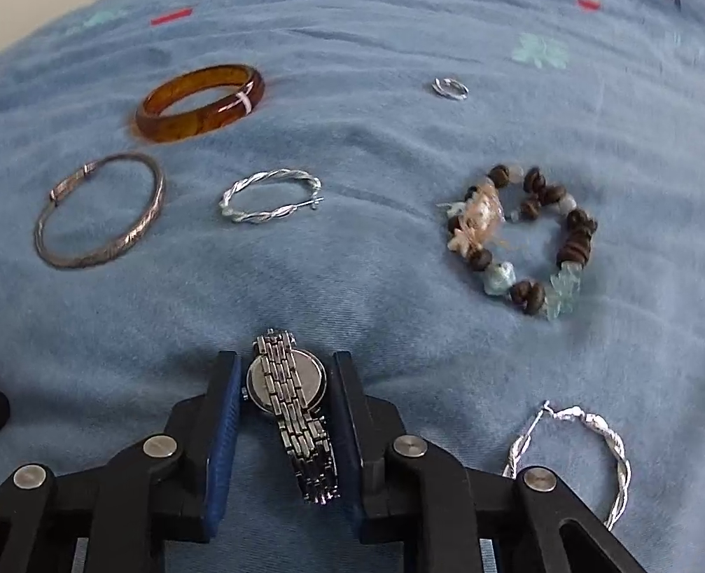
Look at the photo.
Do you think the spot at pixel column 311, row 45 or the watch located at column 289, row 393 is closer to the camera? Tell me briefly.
That's the watch located at column 289, row 393.
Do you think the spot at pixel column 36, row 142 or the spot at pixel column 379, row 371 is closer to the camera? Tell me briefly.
That's the spot at pixel column 379, row 371.
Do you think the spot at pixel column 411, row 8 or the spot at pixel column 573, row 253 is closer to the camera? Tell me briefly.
That's the spot at pixel column 573, row 253.
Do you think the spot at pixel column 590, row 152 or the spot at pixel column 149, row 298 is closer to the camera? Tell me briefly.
That's the spot at pixel column 149, row 298.
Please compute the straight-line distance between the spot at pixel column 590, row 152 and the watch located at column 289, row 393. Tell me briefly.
Estimated: 18.3 centimetres.
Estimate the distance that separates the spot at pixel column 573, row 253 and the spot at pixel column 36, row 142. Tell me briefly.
Estimated: 29.1 centimetres.
